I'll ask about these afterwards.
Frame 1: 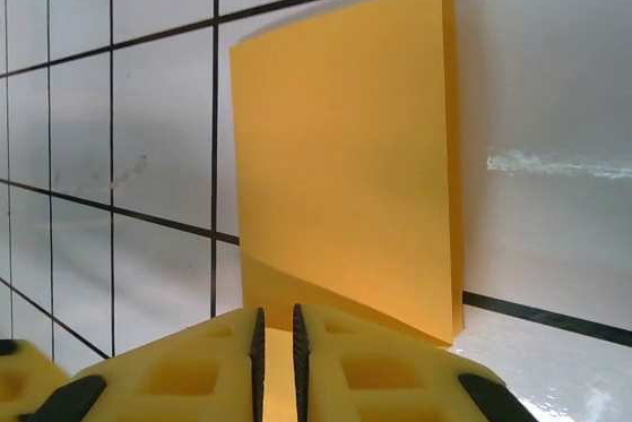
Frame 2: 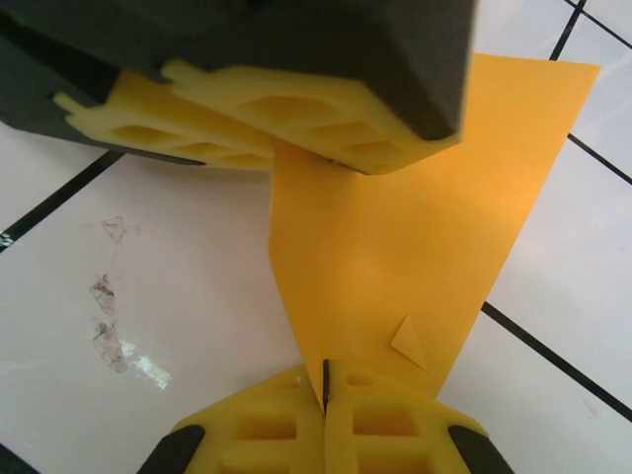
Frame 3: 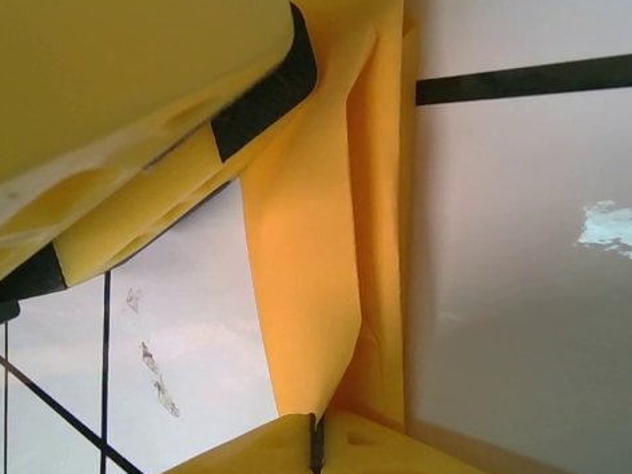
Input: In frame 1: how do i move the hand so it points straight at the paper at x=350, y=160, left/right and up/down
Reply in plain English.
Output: The horizontal and vertical correction to target the paper at x=350, y=160 is 26mm to the right and 3mm up.
